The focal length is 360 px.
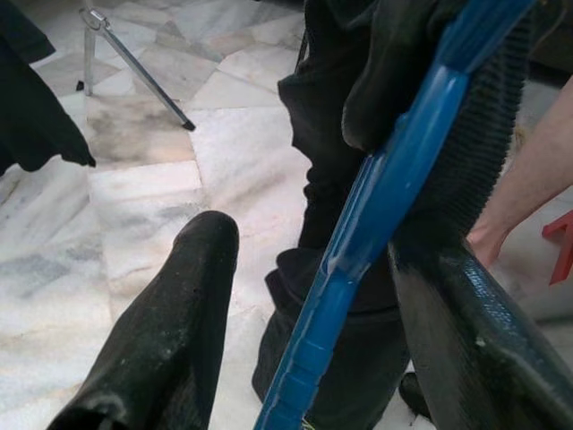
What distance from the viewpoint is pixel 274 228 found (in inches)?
35.19

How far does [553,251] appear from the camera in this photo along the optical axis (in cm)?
91.7

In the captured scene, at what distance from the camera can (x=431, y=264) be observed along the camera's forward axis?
7.6cm

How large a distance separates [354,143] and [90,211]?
987 millimetres

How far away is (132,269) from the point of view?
2.767ft

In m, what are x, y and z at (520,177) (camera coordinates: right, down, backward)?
(0.419, -0.069, -0.641)

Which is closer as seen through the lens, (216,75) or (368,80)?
(368,80)

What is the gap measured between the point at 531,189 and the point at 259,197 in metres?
0.59

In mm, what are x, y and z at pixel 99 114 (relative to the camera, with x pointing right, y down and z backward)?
(-576, -315, -1114)

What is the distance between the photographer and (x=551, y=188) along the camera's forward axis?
2.030 ft

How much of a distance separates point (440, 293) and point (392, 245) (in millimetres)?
27

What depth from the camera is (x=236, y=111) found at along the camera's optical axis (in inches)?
43.56

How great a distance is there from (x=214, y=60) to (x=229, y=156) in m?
0.43

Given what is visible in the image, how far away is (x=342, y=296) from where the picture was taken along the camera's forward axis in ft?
0.35

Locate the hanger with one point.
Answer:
(357, 270)

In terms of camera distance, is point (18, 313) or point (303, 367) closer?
point (303, 367)

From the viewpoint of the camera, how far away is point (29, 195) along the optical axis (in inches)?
37.94

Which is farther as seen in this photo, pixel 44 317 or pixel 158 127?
pixel 158 127
